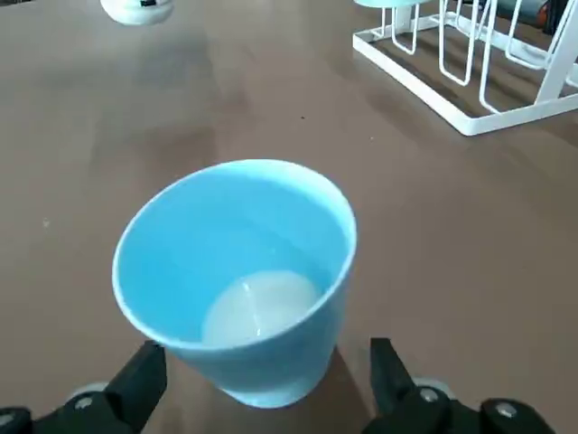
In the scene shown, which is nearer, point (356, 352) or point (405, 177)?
point (356, 352)

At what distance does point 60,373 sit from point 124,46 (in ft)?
1.712

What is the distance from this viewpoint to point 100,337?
0.604 feet

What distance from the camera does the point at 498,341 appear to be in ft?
0.523

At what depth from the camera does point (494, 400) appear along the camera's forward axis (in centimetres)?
9.4

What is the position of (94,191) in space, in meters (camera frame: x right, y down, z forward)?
(-0.157, -0.022, 0.278)

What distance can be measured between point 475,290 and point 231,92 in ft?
1.005

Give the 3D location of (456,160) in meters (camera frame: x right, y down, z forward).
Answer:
(0.121, -0.042, 0.253)

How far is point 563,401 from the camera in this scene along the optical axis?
140mm

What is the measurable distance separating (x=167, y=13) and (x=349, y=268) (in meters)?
0.321

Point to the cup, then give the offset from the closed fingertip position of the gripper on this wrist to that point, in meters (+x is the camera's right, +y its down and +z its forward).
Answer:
(244, 262), offset (-0.013, -0.034, 0.008)

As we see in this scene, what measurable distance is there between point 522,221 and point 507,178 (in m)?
0.041

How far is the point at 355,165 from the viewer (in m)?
0.264

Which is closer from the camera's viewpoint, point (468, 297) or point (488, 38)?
point (468, 297)

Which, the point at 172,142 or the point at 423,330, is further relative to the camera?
the point at 172,142

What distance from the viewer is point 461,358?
0.156 metres

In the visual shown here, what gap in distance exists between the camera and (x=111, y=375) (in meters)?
0.169

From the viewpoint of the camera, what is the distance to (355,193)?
241 mm
